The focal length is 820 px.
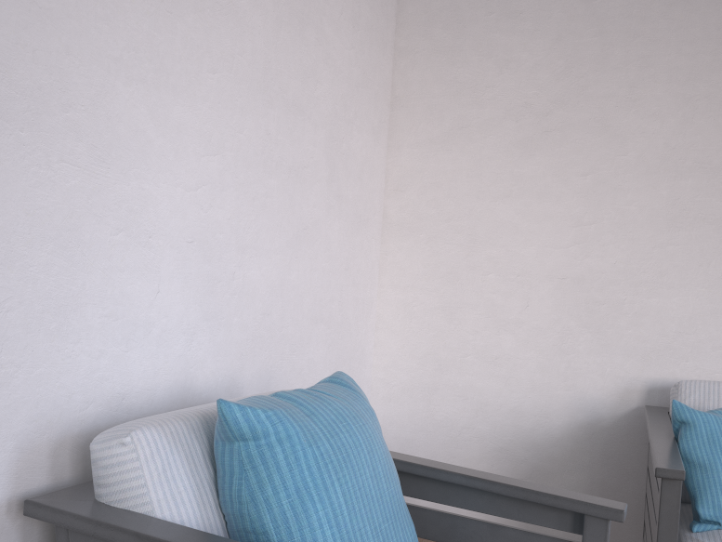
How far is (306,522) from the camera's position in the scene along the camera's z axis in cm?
128

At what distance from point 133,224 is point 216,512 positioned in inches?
21.9

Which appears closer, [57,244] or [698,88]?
[57,244]

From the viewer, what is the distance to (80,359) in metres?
1.40

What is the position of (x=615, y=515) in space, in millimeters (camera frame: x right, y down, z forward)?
(498, 478, 1590)

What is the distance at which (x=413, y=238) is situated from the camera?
10.1ft

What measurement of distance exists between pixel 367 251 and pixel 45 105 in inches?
69.4

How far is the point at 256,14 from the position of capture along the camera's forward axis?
1.99 m

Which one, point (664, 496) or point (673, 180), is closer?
point (664, 496)

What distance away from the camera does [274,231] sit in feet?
7.09

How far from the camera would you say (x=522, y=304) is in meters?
2.96

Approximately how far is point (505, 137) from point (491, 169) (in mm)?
128

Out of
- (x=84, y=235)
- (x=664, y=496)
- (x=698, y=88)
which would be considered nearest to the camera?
(x=84, y=235)

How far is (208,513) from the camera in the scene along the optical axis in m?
1.30

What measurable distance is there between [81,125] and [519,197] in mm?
1907

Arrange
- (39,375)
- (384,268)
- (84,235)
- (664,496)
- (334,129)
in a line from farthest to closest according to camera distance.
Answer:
(384,268), (334,129), (664,496), (84,235), (39,375)

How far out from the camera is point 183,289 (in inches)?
67.9

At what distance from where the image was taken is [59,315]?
53.0 inches

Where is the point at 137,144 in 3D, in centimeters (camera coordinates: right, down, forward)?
(-41, -23, 153)

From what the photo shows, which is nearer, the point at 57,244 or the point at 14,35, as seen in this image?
the point at 14,35

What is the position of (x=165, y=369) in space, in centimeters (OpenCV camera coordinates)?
(-40, 20, 167)

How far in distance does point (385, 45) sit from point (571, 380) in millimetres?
1381

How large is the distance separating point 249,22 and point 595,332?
5.37ft
